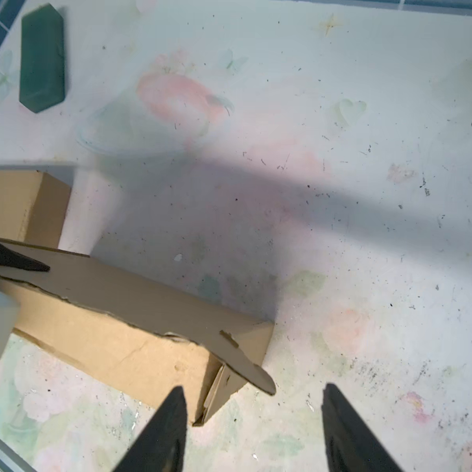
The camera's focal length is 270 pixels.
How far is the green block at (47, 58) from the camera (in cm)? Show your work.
Actual size ≈ 7.4 cm
Opposite edges: (21, 58), (64, 58)
Size in the image = 64 - 21 = 43 px
Distance = focal length × actual size / size in the image = 270 × 7.4 / 43 = 46.5 cm
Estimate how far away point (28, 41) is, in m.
0.49
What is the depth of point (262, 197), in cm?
35.1
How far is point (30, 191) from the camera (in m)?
0.38
